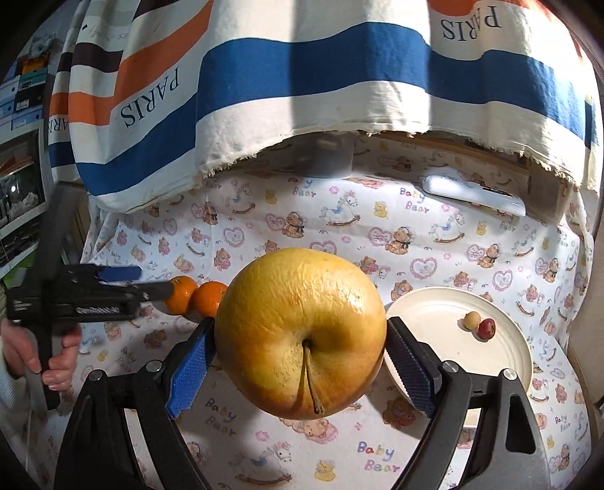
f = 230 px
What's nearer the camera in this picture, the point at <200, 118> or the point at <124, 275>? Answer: point at <200, 118>
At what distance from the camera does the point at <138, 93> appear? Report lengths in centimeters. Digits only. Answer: 20.8
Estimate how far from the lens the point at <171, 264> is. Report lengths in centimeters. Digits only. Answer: 35.8
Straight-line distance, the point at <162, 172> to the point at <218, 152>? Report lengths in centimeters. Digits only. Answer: 14.0
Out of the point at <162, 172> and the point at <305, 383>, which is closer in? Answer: point at <305, 383>
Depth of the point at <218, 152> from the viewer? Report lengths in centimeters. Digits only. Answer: 16.3
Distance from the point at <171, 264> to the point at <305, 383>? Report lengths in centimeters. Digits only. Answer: 36.0
